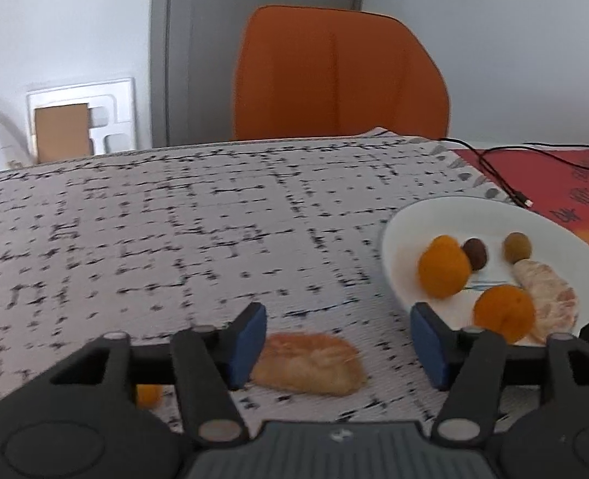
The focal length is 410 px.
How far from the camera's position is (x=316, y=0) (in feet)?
4.96

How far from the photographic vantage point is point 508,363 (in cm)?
8.5

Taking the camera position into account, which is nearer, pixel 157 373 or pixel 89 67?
pixel 157 373

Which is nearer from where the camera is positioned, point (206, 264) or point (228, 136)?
point (206, 264)

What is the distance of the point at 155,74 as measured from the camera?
148.3 centimetres

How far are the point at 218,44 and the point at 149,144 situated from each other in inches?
20.12

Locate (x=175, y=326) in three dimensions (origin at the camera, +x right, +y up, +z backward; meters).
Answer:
(-0.077, -0.056, -0.249)

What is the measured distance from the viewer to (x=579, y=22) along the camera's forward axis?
67.4cm

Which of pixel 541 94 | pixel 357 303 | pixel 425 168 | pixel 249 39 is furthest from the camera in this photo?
pixel 541 94

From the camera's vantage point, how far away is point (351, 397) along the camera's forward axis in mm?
218

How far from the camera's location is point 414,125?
31.56 inches

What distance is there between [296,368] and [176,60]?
1560 millimetres

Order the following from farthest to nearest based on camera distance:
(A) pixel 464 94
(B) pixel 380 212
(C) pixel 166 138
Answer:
(C) pixel 166 138 > (A) pixel 464 94 > (B) pixel 380 212

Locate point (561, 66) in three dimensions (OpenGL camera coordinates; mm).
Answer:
(639, 415, -763)

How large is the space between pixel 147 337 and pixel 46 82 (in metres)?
1.59

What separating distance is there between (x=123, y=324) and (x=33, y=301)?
0.08m

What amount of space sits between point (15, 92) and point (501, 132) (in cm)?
180.1

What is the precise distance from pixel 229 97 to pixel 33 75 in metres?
0.87

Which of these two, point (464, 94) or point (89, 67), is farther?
point (89, 67)

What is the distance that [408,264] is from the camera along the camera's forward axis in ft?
0.93

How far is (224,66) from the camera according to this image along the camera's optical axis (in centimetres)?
156.4

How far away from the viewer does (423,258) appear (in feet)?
0.93

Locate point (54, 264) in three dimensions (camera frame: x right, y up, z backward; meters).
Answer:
(-0.191, -0.022, -0.282)
